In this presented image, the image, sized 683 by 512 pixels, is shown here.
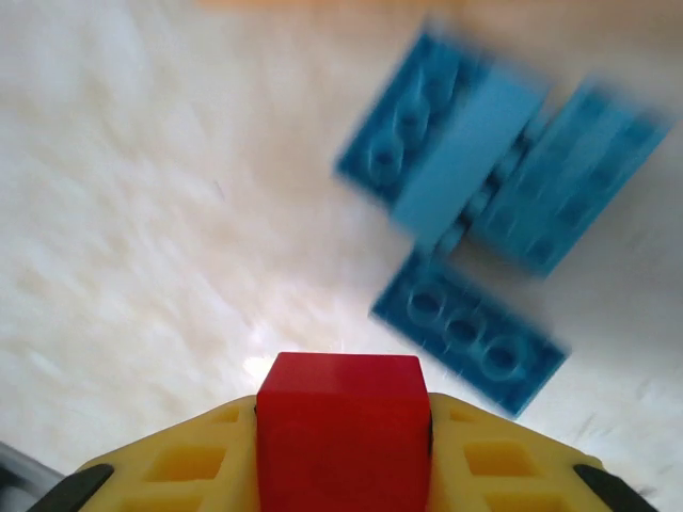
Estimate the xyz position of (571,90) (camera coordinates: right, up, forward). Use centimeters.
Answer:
(8.8, 6.5, 16.0)

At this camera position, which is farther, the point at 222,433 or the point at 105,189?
the point at 105,189

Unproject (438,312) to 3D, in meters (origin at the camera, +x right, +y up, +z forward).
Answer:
(0.035, -0.019, 0.154)

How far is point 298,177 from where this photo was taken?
192mm

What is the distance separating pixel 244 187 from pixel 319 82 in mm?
59

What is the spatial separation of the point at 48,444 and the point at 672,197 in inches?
12.85

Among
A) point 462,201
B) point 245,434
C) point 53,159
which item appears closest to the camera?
point 245,434

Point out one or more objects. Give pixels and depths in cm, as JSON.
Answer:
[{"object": "red brick", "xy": [342, 421], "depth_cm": 7.6}]

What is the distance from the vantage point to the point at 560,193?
0.14 metres

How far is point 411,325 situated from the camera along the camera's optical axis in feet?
0.52

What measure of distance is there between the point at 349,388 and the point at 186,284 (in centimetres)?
15.4

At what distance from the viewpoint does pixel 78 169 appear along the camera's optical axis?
22.8 cm

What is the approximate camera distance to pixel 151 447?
0.07 metres

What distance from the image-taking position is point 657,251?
0.15m

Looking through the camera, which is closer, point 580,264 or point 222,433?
point 222,433

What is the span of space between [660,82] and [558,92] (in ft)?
0.11

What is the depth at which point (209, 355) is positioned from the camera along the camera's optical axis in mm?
207

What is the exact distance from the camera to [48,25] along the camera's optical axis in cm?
23.2
